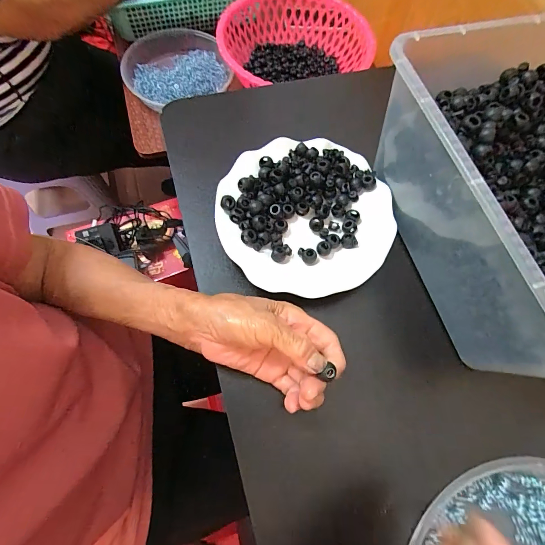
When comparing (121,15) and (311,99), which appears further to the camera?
(121,15)

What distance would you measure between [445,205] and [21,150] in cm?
96.6

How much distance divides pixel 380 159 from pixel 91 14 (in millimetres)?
758

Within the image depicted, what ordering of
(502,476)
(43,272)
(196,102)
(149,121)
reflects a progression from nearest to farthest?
(502,476)
(43,272)
(196,102)
(149,121)

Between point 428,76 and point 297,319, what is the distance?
267mm

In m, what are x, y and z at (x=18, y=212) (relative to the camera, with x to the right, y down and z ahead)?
(-0.227, -0.053, 0.294)

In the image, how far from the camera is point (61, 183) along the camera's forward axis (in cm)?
99.5

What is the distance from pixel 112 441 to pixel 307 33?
3.094 feet

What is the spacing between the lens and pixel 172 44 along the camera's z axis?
0.81 metres

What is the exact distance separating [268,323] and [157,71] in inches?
28.86

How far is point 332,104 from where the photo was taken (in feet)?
1.60

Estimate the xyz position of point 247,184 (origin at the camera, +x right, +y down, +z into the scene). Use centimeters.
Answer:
(-2.7, -9.4, 35.2)

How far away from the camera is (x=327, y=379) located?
25.6cm

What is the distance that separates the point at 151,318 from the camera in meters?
0.30

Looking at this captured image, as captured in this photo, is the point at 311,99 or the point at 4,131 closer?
the point at 311,99

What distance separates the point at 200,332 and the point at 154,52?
33.11 inches

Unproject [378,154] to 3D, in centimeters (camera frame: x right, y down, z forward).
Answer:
(11.5, -12.8, 35.6)

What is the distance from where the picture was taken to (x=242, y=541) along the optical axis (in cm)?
71.2

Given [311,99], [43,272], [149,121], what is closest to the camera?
[43,272]

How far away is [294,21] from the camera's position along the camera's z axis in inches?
31.22

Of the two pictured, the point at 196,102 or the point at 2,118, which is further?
the point at 2,118

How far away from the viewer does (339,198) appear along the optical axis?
36.2cm

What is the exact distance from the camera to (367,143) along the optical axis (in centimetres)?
53.3
